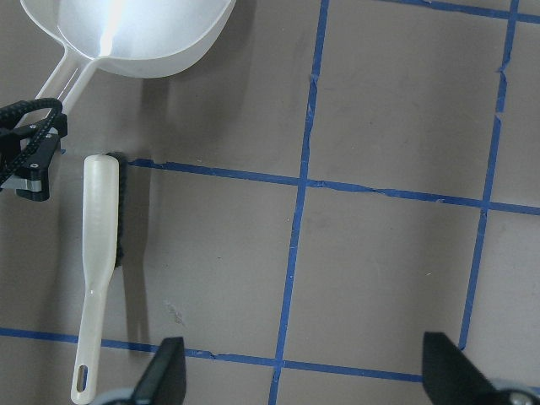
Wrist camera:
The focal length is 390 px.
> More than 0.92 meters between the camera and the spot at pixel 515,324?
No
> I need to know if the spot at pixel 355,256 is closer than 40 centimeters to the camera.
No
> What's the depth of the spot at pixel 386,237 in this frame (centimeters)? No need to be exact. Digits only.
51
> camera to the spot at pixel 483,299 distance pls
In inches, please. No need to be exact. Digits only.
20
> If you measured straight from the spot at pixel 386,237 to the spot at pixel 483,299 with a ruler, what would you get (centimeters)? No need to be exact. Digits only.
15
